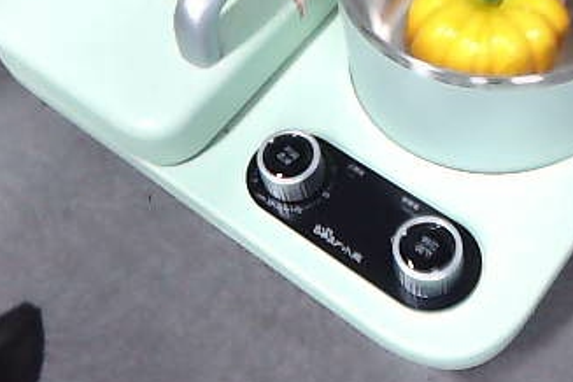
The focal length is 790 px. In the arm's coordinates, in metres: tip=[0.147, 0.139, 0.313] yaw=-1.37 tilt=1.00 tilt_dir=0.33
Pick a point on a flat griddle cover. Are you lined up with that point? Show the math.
Flat griddle cover: at (127, 2)
Where the gripper would land if it went straight down: below the picture
Gap right in the picture ≈ -0.144 m
Gap up in the picture ≈ 0.273 m
Picture right, in the arm's axes = (cos(yaw), sin(yaw)) = (cos(-1.37), sin(-1.37)) = (0.199, -0.980)
Picture up, in the arm's axes = (-sin(yaw), cos(yaw)) = (0.980, 0.199)
Move = gap right × picture right + gap up × picture up = -0.144 × (0.199, -0.980) + 0.273 × (0.980, 0.199) = (0.239, 0.195) m
New position = tip + move = (0.147, 0.139) + (0.239, 0.195) = (0.386, 0.334) m
Distance to move = √(0.239² + 0.195²) = 0.308 m
Lined up (within 0.02 m)? 0.308 ≥ 0.02, so no
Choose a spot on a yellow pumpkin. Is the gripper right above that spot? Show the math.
Yellow pumpkin: at (488, 13)
Where the gripper would land if it went straight down: below the picture
Gap right in the picture ≈ 0.051 m
Gap up in the picture ≈ 0.227 m
Picture right, in the arm's axes = (cos(yaw), sin(yaw)) = (cos(-1.37), sin(-1.37)) = (0.199, -0.980)
Picture up, in the arm's axes = (-sin(yaw), cos(yaw)) = (0.980, 0.199)
Move = gap right × picture right + gap up × picture up = 0.051 × (0.199, -0.980) + 0.227 × (0.980, 0.199) = (0.233, -0.005) m
New position = tip + move = (0.147, 0.139) + (0.233, -0.005) = (0.380, 0.134) m
Distance to move = √(0.233² + (-0.005)²) = 0.233 m
Lined up (within 0.02 m)? 0.233 ≥ 0.02, so no
